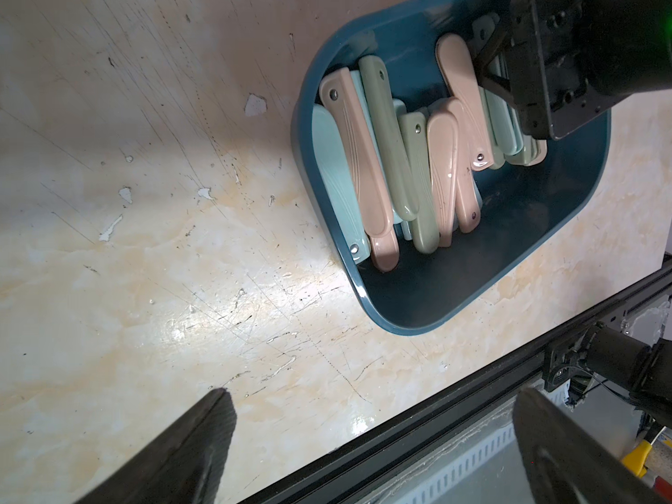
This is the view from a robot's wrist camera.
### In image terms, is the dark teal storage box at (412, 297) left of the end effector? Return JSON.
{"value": false}

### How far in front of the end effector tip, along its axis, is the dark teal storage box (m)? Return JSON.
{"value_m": 0.102}

